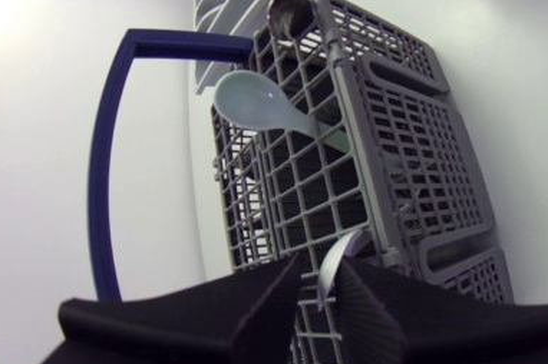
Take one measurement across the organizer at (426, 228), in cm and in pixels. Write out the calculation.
True size ~ 16.9 cm
Opposite edges: (225, 217), (462, 120)
Apparent size = sqrt((462 - 225)**2 + (217 - 120)**2) = 256 px
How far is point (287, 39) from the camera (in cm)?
16.1
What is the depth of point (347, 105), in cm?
13.0
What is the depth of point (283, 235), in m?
0.163
